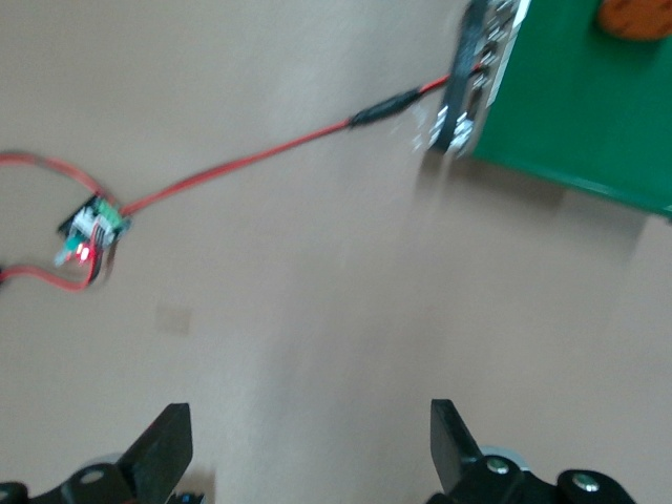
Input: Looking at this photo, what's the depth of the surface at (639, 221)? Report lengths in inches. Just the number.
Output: 12.8
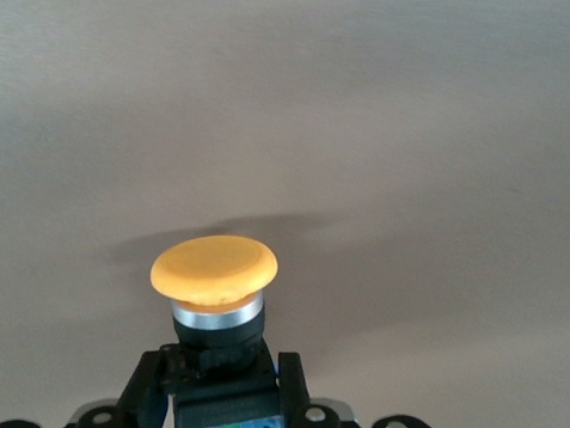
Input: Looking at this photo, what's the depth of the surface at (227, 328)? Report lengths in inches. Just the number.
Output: 5.4
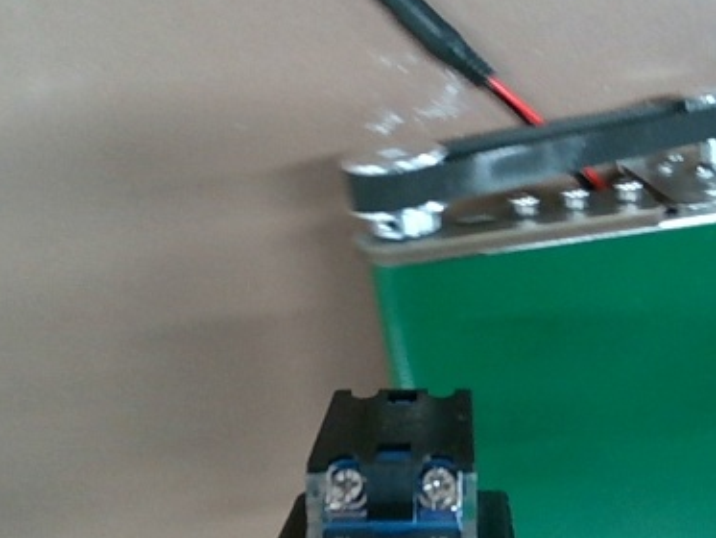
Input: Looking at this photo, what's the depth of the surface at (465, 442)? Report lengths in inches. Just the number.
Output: 5.3
